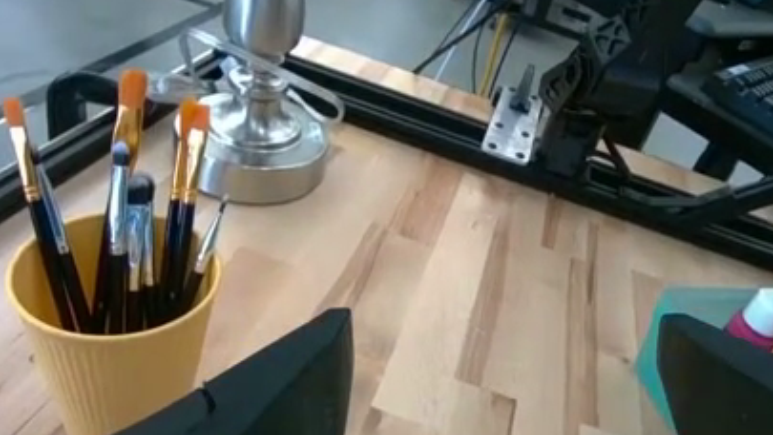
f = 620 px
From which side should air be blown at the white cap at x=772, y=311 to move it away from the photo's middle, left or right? left
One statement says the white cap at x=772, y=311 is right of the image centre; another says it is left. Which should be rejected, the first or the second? the second
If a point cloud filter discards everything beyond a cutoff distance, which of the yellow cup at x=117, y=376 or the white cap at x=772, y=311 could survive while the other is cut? the yellow cup
